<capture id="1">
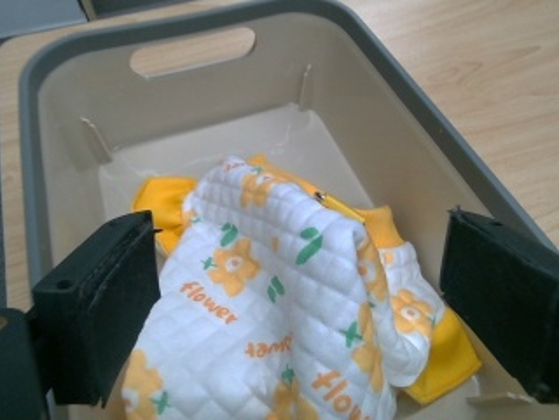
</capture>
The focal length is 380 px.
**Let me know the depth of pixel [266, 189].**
0.179 meters

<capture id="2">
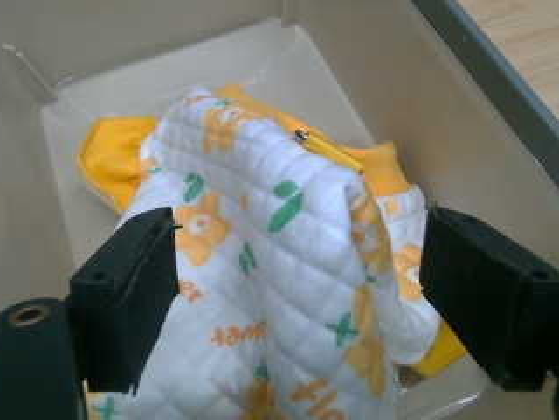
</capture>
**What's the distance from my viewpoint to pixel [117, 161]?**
0.183 meters

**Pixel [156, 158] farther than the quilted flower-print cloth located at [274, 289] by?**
0.078 meters

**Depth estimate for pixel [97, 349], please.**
0.067 meters

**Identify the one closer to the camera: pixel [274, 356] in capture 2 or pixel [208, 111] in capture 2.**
pixel [274, 356] in capture 2

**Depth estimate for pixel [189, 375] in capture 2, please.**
0.114 meters

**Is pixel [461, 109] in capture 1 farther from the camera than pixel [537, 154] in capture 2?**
yep

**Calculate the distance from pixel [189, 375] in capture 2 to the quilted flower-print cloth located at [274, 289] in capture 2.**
0.041 meters

